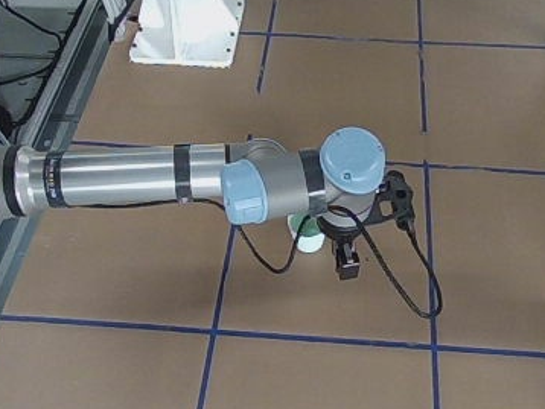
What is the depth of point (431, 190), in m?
1.202
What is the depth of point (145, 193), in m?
0.753
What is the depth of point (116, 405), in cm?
95.2
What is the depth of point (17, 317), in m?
1.036
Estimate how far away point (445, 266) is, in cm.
109.8
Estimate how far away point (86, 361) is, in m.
0.993
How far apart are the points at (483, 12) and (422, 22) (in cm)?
17.5
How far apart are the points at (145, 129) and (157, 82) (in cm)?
14.7
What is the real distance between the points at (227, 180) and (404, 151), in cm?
68.4
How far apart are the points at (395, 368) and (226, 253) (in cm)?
39.1
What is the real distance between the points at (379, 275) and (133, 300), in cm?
47.0
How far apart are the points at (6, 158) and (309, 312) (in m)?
0.574
